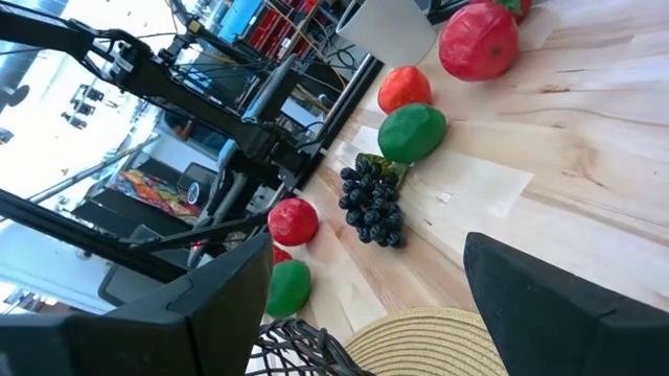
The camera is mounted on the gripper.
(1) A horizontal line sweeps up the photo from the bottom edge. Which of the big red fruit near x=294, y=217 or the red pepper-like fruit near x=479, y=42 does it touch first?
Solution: The big red fruit
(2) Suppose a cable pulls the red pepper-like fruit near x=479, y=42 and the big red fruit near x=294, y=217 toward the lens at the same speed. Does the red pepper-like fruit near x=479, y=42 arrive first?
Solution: Yes
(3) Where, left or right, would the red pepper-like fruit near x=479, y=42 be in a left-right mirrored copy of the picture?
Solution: Left
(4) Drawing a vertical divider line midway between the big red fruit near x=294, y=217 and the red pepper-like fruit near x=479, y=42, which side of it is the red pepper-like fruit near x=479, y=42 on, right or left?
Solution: Right
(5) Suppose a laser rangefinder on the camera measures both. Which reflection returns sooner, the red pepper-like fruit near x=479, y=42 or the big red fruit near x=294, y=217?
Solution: The red pepper-like fruit
